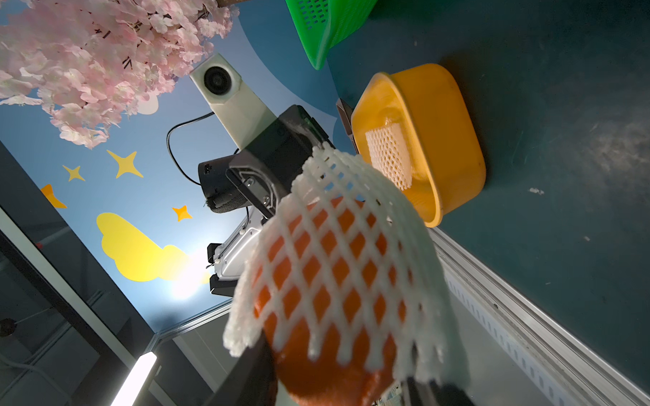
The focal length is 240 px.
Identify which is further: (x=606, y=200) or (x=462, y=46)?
(x=462, y=46)

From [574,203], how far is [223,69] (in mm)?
286

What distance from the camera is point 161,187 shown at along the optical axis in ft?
2.73

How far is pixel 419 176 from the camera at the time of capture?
1.241 ft

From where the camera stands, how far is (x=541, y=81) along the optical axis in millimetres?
153

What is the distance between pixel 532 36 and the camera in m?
0.15

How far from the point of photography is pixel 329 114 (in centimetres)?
79.1

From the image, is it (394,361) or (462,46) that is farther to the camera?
(462,46)

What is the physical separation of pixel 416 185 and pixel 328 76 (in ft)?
1.72

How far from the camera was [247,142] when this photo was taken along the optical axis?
218 millimetres

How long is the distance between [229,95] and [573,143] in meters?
0.26

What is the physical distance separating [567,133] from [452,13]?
13.1cm

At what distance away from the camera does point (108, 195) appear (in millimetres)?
835

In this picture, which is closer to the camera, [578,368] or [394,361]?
[394,361]

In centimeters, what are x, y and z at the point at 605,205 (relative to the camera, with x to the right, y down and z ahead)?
(17.8, 0.2, 14.7)

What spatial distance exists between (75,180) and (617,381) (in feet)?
4.05

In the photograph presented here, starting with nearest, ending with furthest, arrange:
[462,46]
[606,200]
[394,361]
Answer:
[394,361]
[606,200]
[462,46]

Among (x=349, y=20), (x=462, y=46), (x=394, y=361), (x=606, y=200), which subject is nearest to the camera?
(x=394, y=361)

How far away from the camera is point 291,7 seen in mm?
375

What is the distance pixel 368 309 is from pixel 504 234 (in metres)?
0.25

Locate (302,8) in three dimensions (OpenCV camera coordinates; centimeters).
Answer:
(-3.6, -29.0, 37.5)

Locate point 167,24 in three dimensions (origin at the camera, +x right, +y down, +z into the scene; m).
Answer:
(-0.322, -0.341, 0.491)

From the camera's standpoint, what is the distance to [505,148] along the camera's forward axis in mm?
203
